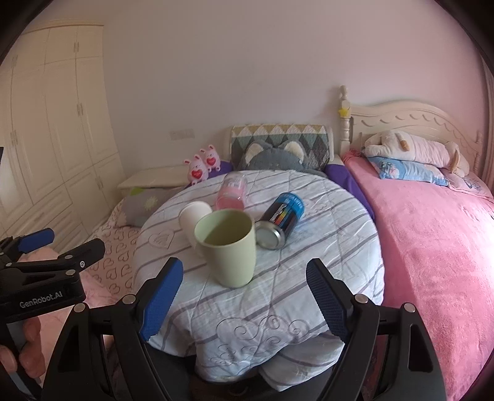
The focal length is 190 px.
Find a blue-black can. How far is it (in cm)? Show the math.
Position in the image: (282, 216)
Edges: (264, 212), (292, 229)
Span in the image = √((292 - 264)² + (229 - 212)²) = 33 px
Physical span ≈ 5.8 cm
Distance from the camera = focal length × physical span / span in the image = 190 × 5.8 / 33 = 33.4 cm
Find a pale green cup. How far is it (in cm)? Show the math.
Position in the image: (225, 234)
Edges: (219, 210), (237, 287)
Span in the image = √((237 - 219)² + (287 - 210)²) = 79 px
Physical span ≈ 11.8 cm
Distance from the camera = focal length × physical span / span in the image = 190 × 11.8 / 79 = 28.4 cm
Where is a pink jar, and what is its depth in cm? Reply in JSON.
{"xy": [232, 194], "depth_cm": 41.3}
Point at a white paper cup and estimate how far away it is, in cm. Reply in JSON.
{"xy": [198, 209], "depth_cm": 35.9}
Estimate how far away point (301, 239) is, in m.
0.346
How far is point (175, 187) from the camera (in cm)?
134.7
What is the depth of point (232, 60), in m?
1.080
